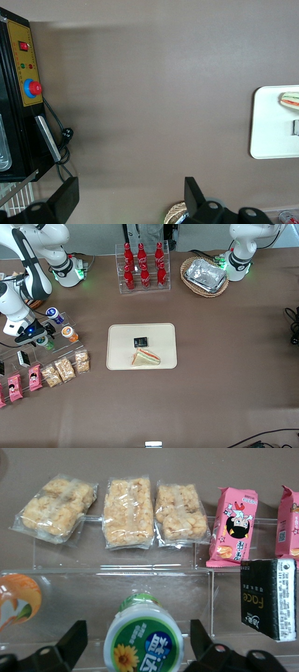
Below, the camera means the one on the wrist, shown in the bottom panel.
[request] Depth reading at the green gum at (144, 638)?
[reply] around 11.9 cm
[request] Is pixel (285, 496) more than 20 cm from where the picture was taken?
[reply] yes
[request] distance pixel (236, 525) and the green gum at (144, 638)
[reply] around 19.7 cm
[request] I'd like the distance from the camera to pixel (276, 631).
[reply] around 16.0 cm
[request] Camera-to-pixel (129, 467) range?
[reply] around 29.9 cm
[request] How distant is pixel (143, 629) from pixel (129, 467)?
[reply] around 27.1 cm
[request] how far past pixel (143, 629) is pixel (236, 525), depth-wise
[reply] around 12.2 cm
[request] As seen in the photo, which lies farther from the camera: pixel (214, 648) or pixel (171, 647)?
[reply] pixel (171, 647)
